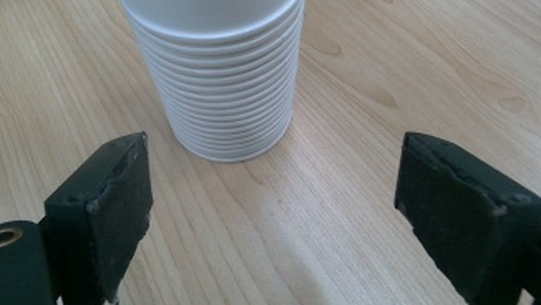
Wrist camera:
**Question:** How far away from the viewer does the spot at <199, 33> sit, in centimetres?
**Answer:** 11.8 centimetres.

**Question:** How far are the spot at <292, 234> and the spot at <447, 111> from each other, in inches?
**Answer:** 4.7 inches.

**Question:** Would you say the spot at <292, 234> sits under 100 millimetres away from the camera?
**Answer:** No.

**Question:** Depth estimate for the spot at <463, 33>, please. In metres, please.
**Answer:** 0.248 metres.

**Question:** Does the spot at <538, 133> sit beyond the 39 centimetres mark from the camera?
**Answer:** No.

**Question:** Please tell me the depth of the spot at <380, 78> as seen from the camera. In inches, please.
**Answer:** 9.0 inches.

